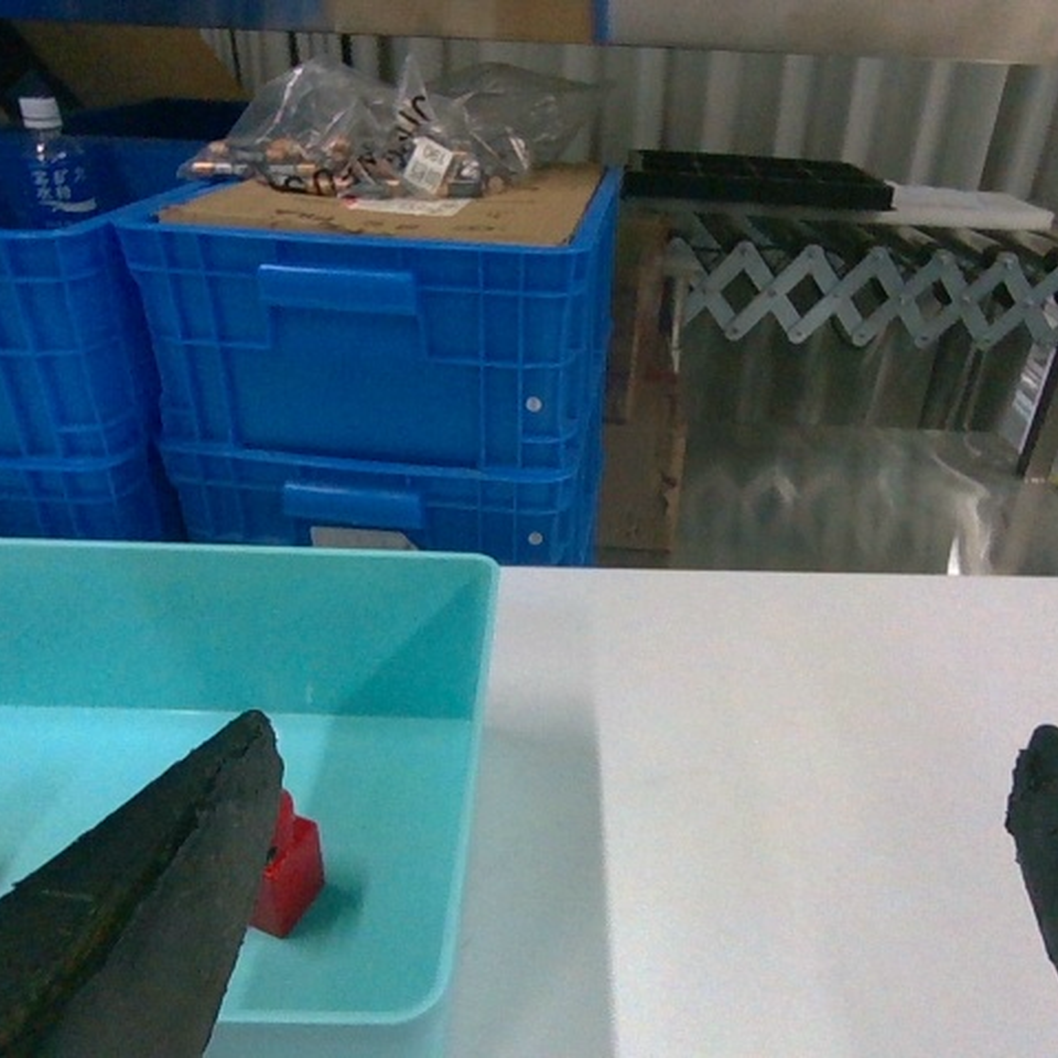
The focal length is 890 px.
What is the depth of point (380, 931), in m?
0.361
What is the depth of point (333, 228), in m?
0.632
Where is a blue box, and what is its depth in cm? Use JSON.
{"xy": [31, 677], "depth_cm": 46.2}
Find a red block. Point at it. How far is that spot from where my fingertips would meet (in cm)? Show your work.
Where the fingertips would meet: pixel (637, 751), depth: about 10.1 cm
Red block: pixel (292, 882), depth: about 35.0 cm
Forward = object depth - fingertip depth = 35.0 - 10.1 = 24.9 cm
Right of the fingertips: about -11.4 cm
Down from the fingertips: about 10.8 cm
Distance = sqrt(forward^2 + right^2 + down^2) = sqrt(24.9^2 + (-11.4)^2 + 10.8^2) = 29.4 cm
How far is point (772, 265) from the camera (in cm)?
149.6
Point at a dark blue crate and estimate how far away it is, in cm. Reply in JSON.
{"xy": [355, 347], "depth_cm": 60.8}
